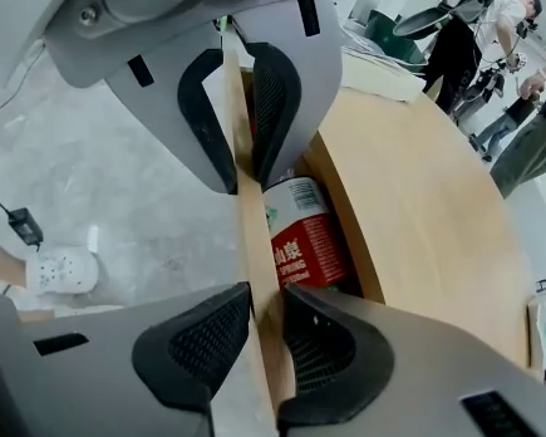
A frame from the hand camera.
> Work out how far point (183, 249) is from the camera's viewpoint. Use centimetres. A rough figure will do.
Maybe 48 cm.
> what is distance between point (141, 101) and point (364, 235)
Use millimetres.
Just about 123 mm.
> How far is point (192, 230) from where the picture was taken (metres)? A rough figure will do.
About 0.51 m.
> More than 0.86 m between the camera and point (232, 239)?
No
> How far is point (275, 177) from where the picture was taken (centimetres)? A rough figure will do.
It's about 12 cm away.
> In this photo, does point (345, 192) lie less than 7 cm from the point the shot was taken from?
No
